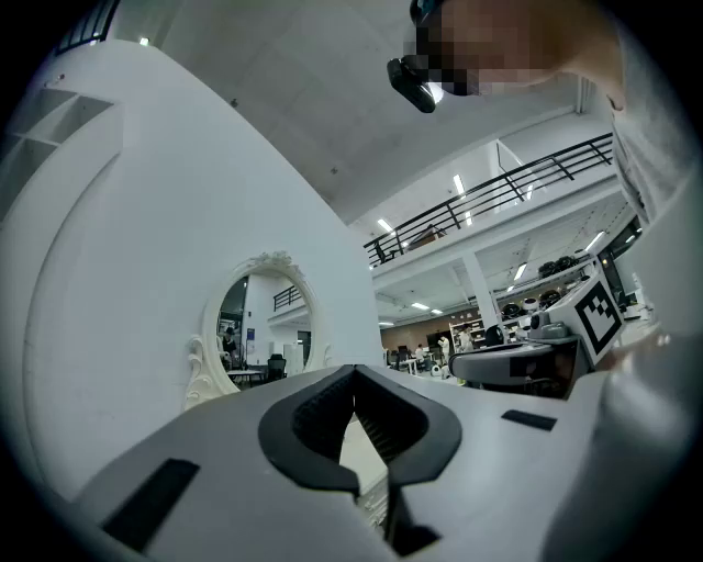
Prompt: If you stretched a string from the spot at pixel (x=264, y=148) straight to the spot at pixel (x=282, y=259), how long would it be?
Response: roughly 99.8 cm

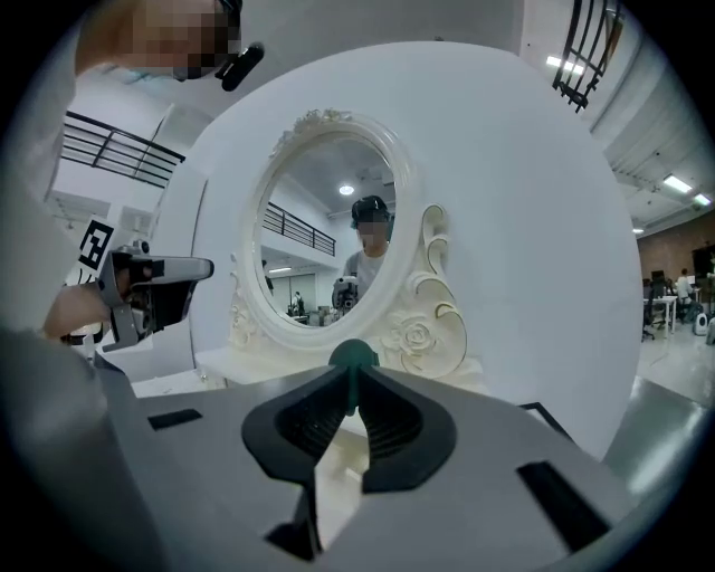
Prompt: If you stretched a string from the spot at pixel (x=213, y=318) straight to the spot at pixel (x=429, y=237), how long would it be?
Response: roughly 89.1 cm

